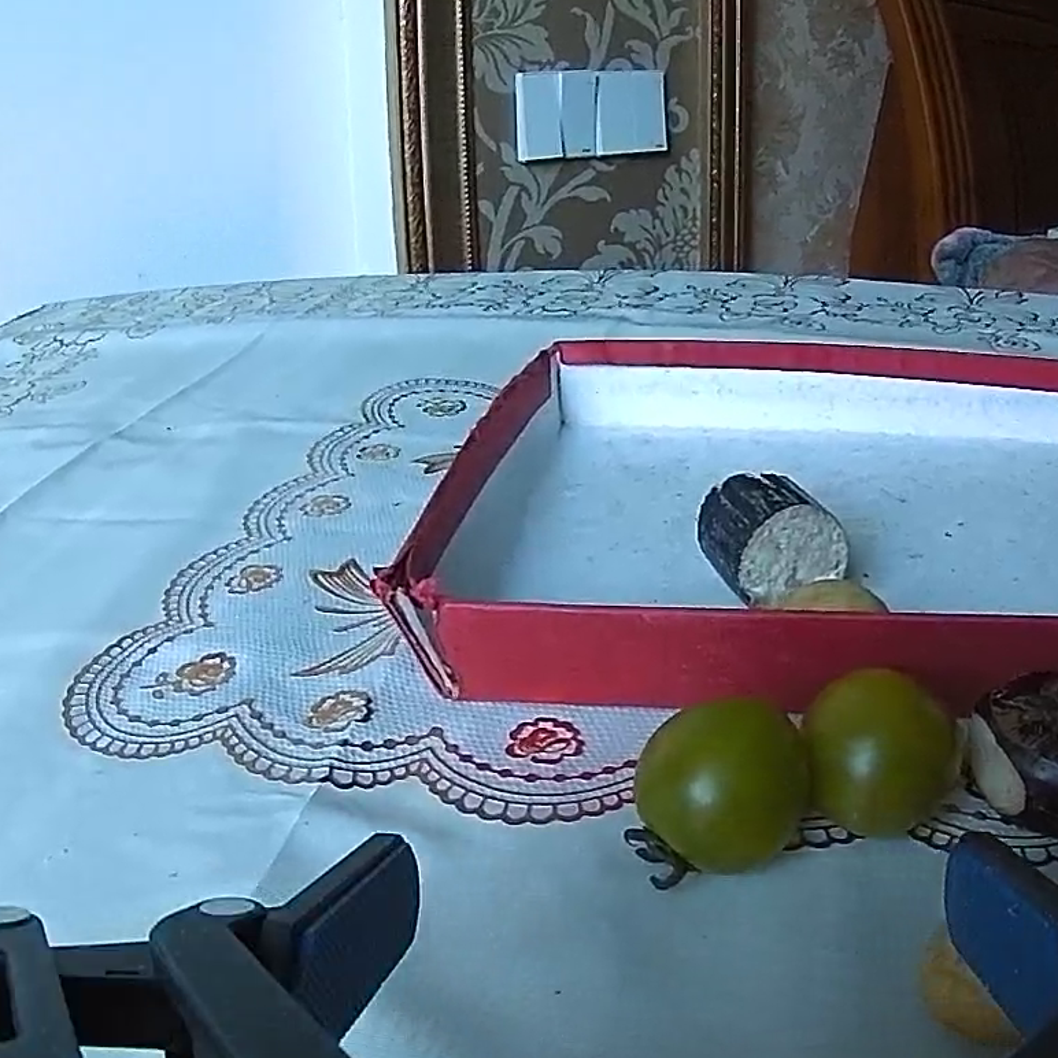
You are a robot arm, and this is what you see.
1. What's the camera depth reading for the small yellowish round fruit seen at (x=721, y=777)? Report lengths in centimetres. Roughly is fine.
about 19 cm
2. Please check if the small yellowish round fruit seen at (x=721, y=777)'s width goes beyond 7 cm. Return a boolean.
false
3. Okay, the small tan round fruit seen at (x=950, y=1012) versus the shallow red cardboard tray seen at (x=576, y=653): which one's closer to the camera?
the small tan round fruit
